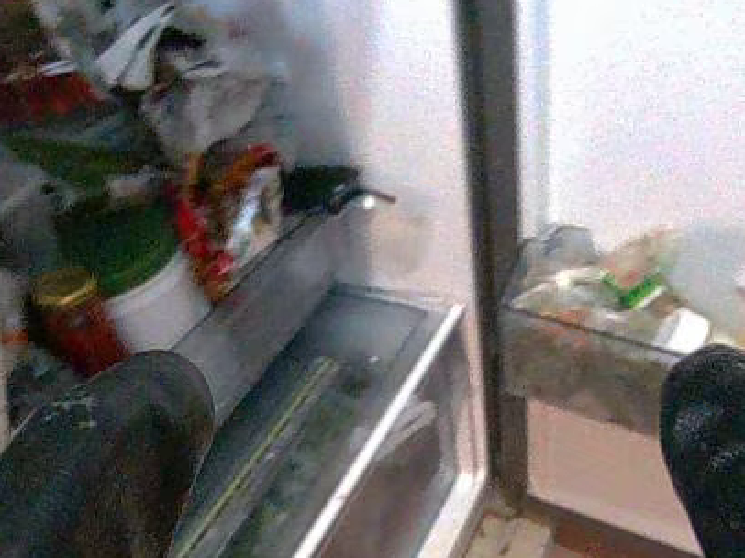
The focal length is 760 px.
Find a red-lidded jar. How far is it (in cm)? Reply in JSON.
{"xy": [76, 320], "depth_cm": 49.5}
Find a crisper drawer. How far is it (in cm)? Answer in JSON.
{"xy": [336, 485], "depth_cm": 60.8}
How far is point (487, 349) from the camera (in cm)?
76.6
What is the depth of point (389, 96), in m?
0.600
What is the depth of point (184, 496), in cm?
9.3
